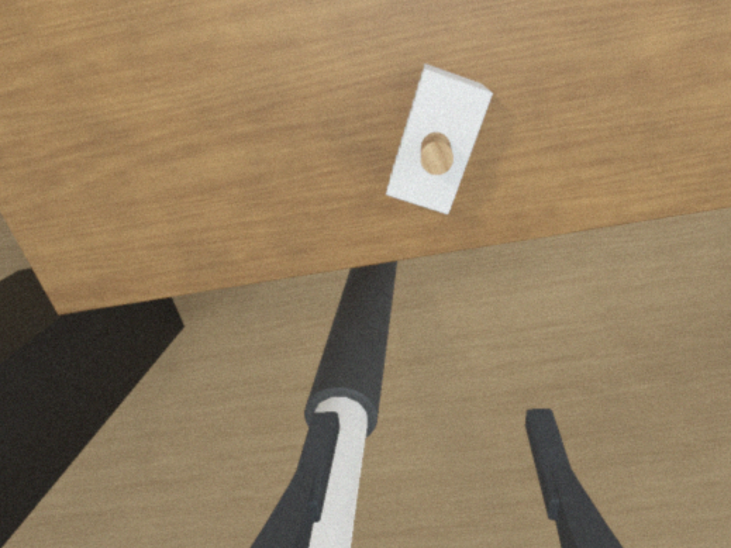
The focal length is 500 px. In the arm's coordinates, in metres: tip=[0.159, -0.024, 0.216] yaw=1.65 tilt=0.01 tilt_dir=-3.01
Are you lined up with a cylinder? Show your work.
Cylinder: at (435, 154)
Spot straight below the gripper: (428, 184)
Gap right in the picture ≈ 0.006 m
Gap up in the picture ≈ 0.034 m
Picture right, in the arm's axes = (cos(yaw), sin(yaw)) = (cos(1.65), sin(1.65)) = (-0.079, 0.997)
Picture up, in the arm's axes = (-sin(yaw), cos(yaw)) = (-0.997, -0.079)
Move = gap right · picture right + gap up · picture up = 0.006 · (-0.079, 0.997) + 0.034 · (-0.997, -0.079) = (-0.034, 0.003) m
Target = tip + move = (0.159, -0.024) + (-0.034, 0.003) = (0.125, -0.021) m
Distance to move = √((-0.034)² + 0.003²) = 0.034 m
Lined up (within 0.02 m)? 0.034 ≥ 0.02, so no
